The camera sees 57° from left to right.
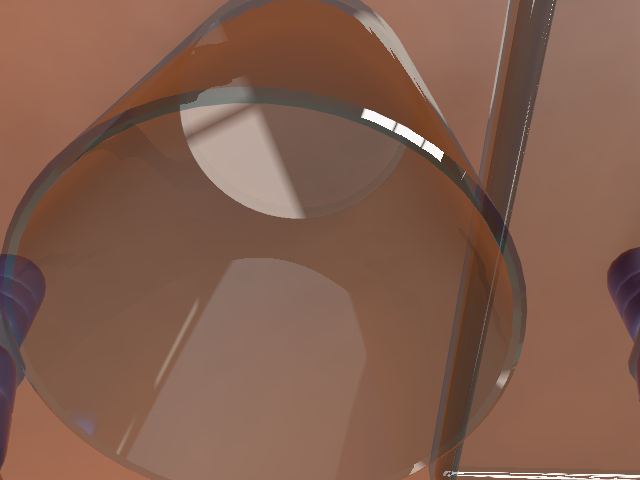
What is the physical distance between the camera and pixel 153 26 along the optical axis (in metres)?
0.220

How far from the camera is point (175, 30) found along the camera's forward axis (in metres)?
0.220

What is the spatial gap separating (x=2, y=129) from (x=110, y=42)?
0.200 ft

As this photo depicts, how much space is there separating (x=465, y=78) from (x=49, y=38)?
0.519 ft

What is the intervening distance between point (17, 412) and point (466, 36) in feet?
0.976

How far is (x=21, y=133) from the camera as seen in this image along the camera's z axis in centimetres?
24.2

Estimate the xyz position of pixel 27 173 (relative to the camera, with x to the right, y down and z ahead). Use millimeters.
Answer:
(-124, -28, 251)

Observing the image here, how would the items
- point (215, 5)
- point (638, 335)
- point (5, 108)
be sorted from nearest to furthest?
point (638, 335) < point (215, 5) < point (5, 108)

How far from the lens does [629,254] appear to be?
0.521 feet

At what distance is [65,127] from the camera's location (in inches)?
9.46

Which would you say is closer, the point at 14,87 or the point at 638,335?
the point at 638,335

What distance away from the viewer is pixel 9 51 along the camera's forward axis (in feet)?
0.739

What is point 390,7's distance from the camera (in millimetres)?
215

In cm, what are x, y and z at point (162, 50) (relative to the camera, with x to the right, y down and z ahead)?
(-6.0, -7.2, 22.4)

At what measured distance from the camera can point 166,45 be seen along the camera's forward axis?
0.223 meters

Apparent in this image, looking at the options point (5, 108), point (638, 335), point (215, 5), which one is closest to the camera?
point (638, 335)

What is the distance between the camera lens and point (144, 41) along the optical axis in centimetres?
22.3

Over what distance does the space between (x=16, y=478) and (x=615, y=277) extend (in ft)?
1.152

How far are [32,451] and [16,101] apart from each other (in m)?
0.211

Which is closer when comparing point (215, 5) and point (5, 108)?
point (215, 5)

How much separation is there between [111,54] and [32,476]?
26.3cm

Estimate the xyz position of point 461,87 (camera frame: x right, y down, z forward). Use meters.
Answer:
(0.055, -0.059, 0.230)
